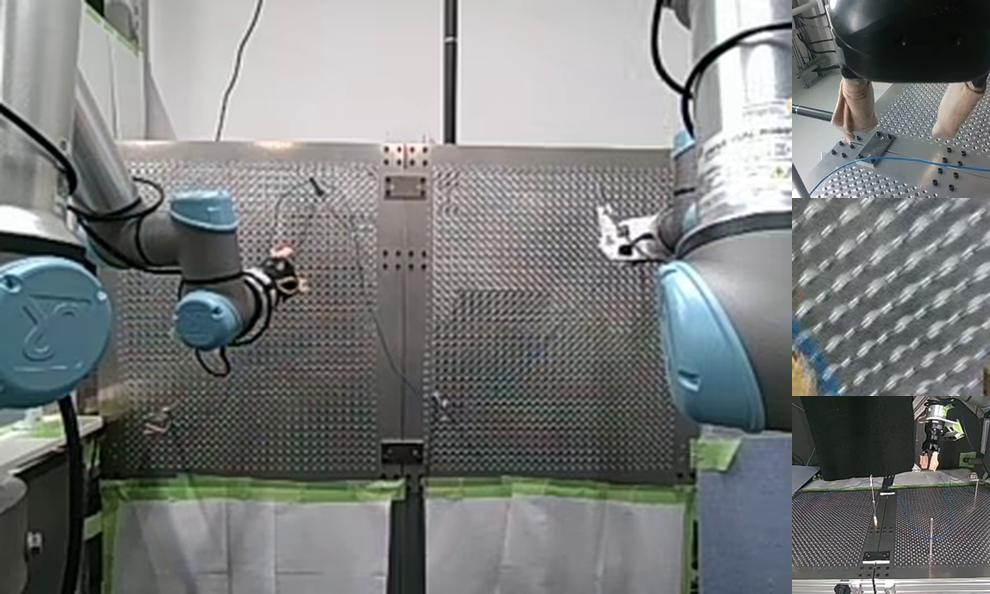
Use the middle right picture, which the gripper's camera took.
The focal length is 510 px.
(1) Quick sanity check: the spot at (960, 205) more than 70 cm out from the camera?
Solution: Nope.
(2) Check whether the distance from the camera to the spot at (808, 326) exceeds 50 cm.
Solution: Nope.
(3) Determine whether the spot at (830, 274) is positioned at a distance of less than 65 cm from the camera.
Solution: Yep.
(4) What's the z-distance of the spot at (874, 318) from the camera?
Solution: 30.6 cm.
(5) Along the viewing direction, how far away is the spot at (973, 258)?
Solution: 28.5 cm.
